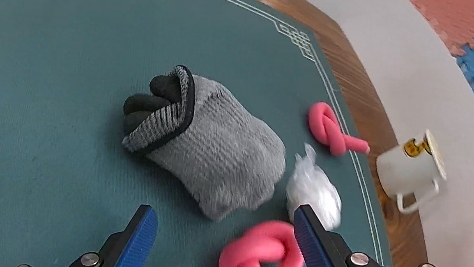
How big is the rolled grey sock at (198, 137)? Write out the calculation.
Real size ≈ 9.1 cm
Opposite edges: (148, 94), (270, 198)
Size in the image = √((270 - 148)² + (198 - 94)²) = 160 px
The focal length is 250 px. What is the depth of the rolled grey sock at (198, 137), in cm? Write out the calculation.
Distance = focal length × real size / size in the image = 250 × 9.1 / 160 = 14.2 cm
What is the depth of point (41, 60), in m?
0.131
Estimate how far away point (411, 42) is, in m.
0.443
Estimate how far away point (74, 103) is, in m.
0.136
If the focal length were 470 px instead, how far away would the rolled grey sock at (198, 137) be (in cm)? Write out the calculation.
Distance = focal length × real size / size in the image = 470 × 9.1 / 160 = 26.7 cm
